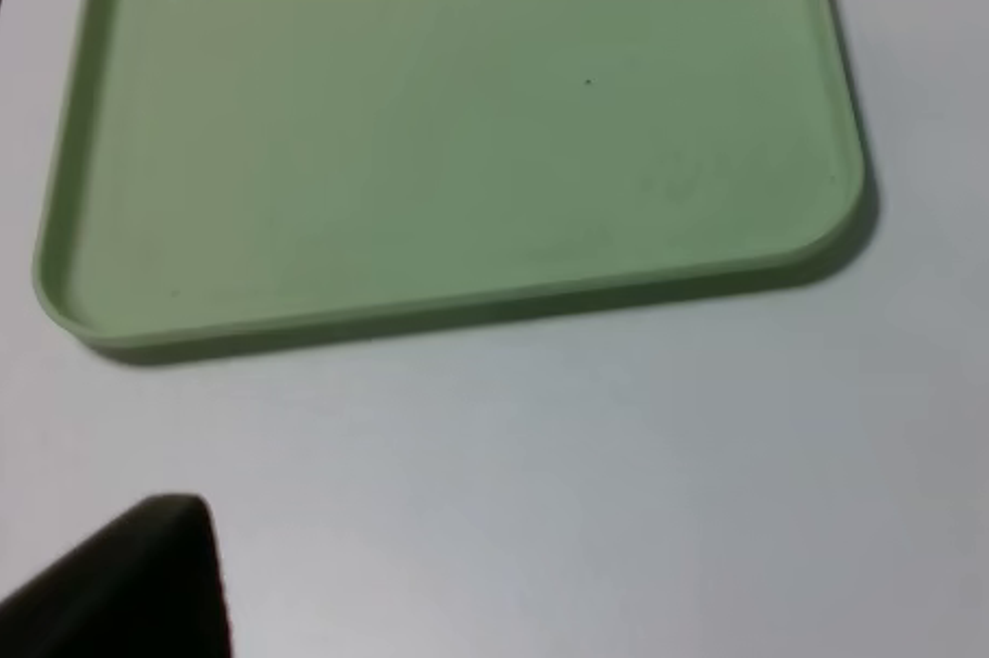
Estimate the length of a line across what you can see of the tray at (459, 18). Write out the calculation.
Physical size: about 25.7 cm
Opposite edges: (79, 38), (835, 38)
Size in the image = 835 - 79 = 756 px
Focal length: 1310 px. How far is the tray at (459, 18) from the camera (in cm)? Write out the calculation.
Depth = focal length * physical size / size in the image = 1310 * 25.7 / 756 = 44.5 cm
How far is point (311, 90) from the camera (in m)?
0.442
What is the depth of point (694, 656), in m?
0.345
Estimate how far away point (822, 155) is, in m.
0.414
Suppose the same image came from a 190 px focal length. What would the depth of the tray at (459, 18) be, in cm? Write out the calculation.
Depth = focal length * physical size / size in the image = 190 * 25.7 / 756 = 6.5 cm
